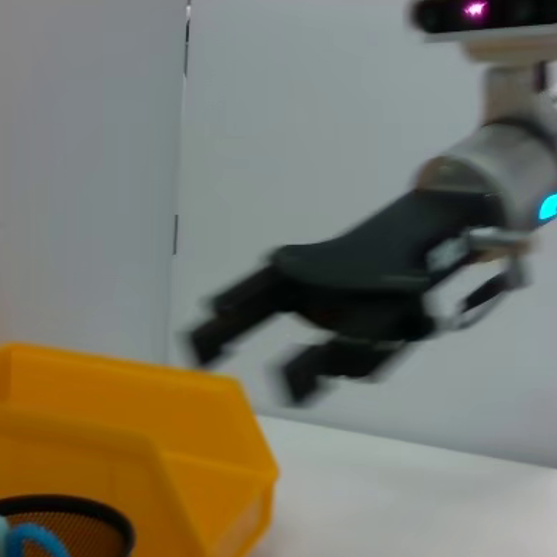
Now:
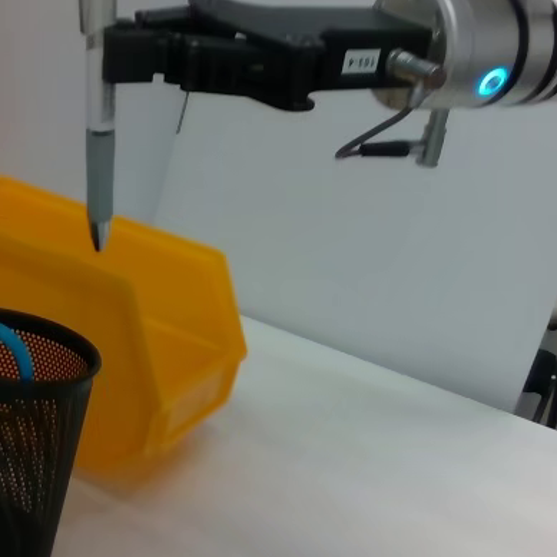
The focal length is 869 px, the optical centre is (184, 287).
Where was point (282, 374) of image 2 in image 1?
[321, 475]
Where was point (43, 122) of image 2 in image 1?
[44, 282]
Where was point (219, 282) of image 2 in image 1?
[238, 408]
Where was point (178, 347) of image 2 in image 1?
[211, 478]
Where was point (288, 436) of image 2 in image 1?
[338, 543]
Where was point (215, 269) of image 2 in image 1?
[232, 397]
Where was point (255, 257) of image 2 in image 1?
[272, 358]
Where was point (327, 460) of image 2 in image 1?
out of view
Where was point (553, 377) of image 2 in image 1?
out of view
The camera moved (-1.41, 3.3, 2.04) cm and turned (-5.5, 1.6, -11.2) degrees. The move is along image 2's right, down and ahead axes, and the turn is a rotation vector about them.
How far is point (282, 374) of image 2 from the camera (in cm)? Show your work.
Same point in image 1: (321, 475)
Lens distortion: small
Corrected for the turn = (321, 475) rotated by (5.5, -1.6, 11.2) degrees = (264, 409)
Shift in y = 409 - 374 = 35 px
Pixels from centre = 409 - 287 = 122 px
Depth = (focal length * move down - pixels from centre * move ahead) / shift = (869 * 3.3 - 122 * 2.04) / 35 = (2867.7 - 248.88) / 35 = 2618.82 / 35 = 74.8 cm
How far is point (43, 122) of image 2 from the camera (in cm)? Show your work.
Same point in image 1: (44, 282)
Lens distortion: small
Corrected for the turn = (44, 282) rotated by (5.5, -1.6, 11.2) degrees = (30, 169)
Shift in y = 169 - 122 = 47 px
Pixels from centre = 169 - 287 = -118 px
Depth = (focal length * move down - pixels from centre * move ahead) / shift = (869 * 3.3 - (-118) * 2.04) / 47 = (2867.7 - (-240.72)) / 47 = 3108.42 / 47 = 66.1 cm
